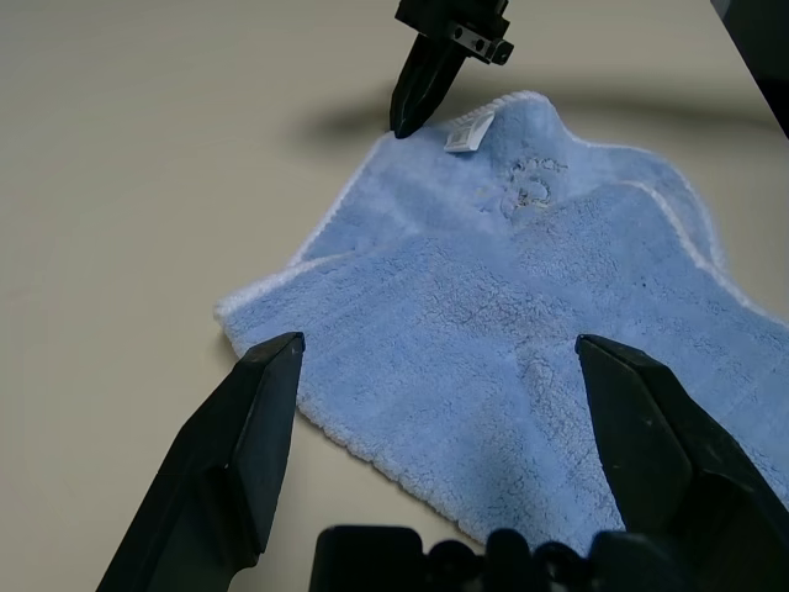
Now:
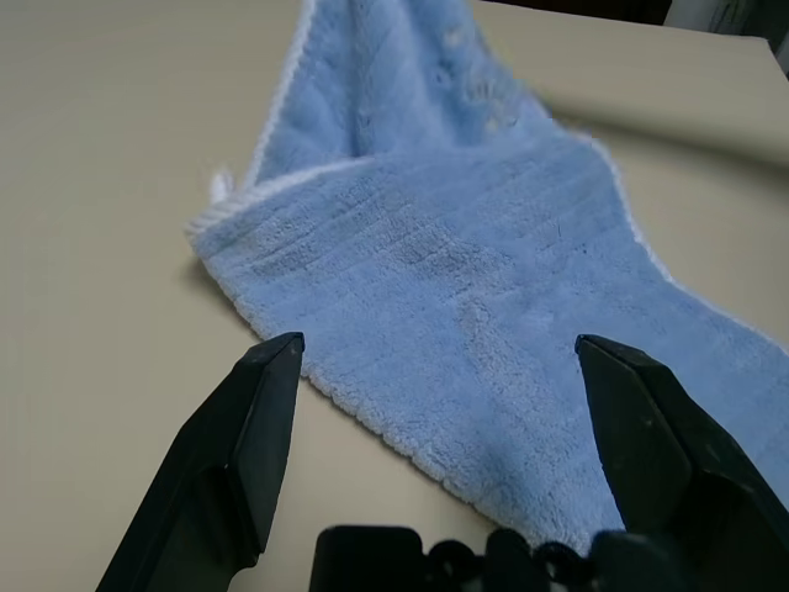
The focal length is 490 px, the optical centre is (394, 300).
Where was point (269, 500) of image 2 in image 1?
on the gripper
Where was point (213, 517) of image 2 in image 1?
on the gripper
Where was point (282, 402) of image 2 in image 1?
on the gripper
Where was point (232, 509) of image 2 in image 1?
on the gripper
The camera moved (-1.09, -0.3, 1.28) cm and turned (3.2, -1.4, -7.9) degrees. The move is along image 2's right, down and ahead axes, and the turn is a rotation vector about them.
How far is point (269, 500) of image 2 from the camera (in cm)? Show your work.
In image 1: it moves with the camera, so can't triangulate
Estimated depth ≈ 9.6 cm
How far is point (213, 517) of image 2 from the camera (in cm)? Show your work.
In image 1: it moves with the camera, so can't triangulate
Estimated depth ≈ 8.1 cm
